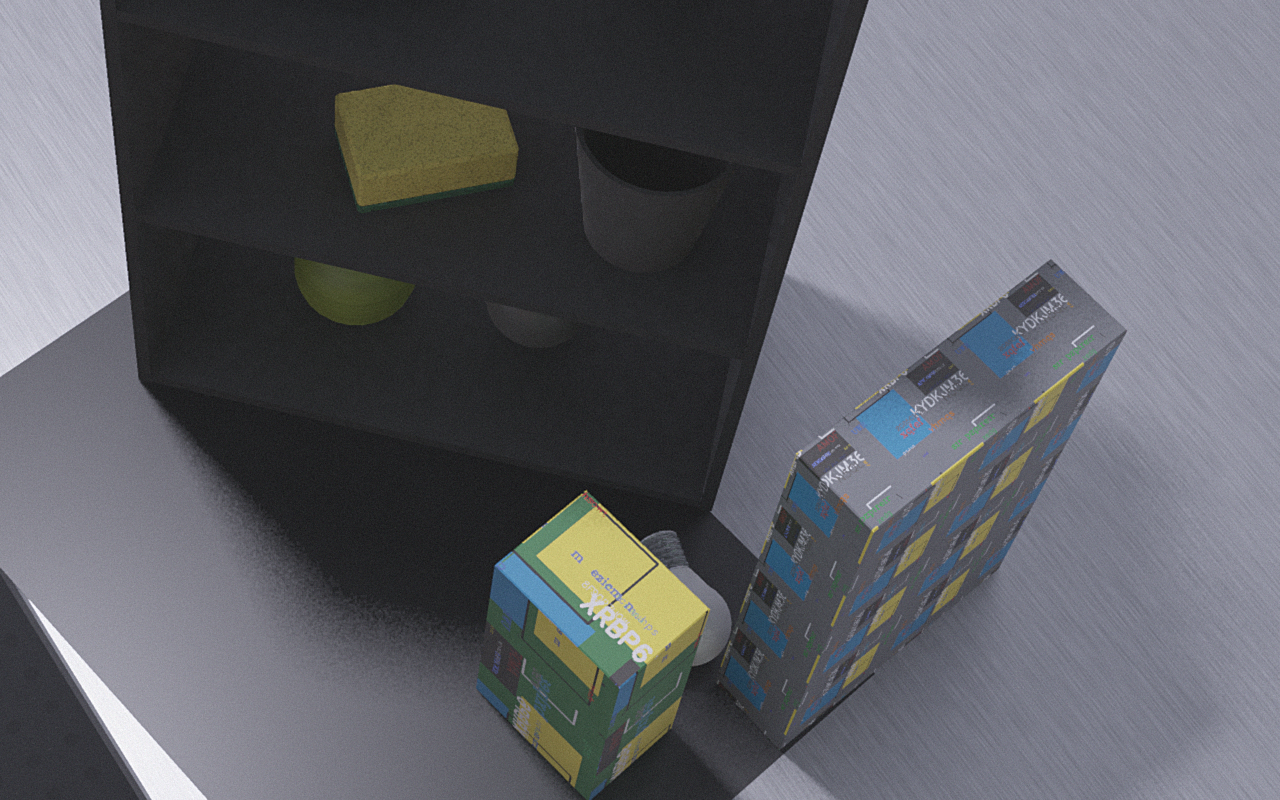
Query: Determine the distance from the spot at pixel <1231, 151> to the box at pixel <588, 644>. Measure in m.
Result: 0.66
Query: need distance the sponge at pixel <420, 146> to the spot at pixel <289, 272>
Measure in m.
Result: 0.23
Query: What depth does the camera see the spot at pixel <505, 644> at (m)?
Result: 1.41
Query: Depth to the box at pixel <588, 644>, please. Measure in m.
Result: 1.33
